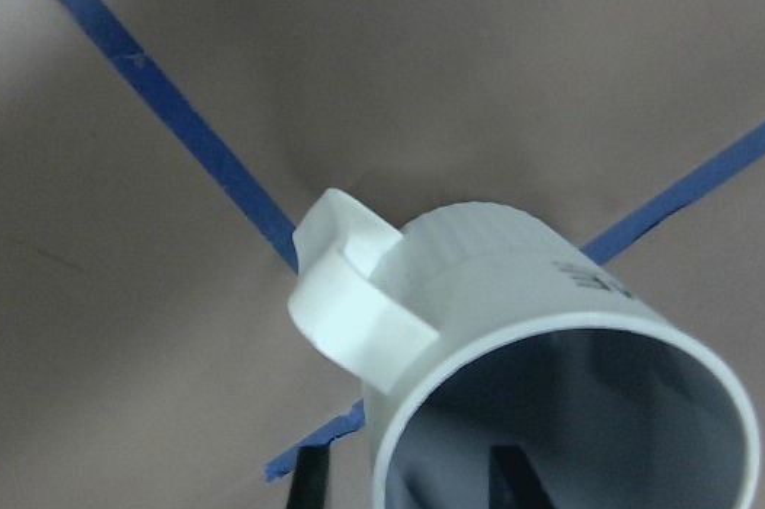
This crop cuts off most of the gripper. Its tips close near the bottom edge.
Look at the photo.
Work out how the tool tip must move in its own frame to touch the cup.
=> 1.3 centimeters to the right, 4.4 centimeters up and 2.4 centimeters back
